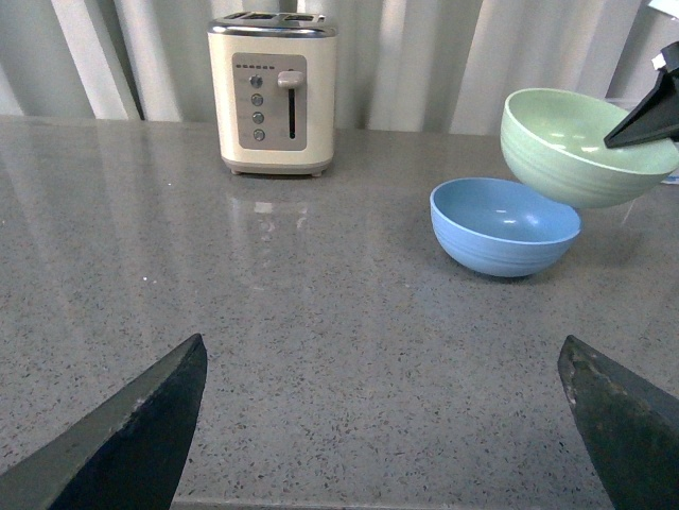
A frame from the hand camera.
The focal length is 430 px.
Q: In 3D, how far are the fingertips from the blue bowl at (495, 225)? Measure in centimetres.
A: about 37.7 centimetres
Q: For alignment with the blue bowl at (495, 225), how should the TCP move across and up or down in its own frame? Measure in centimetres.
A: right by 15.5 centimetres, then down by 11.9 centimetres
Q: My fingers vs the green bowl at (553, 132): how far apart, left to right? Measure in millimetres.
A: right by 191 millimetres
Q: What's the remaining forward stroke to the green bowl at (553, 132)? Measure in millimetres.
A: about 321 millimetres
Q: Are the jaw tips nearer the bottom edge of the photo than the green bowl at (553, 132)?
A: yes
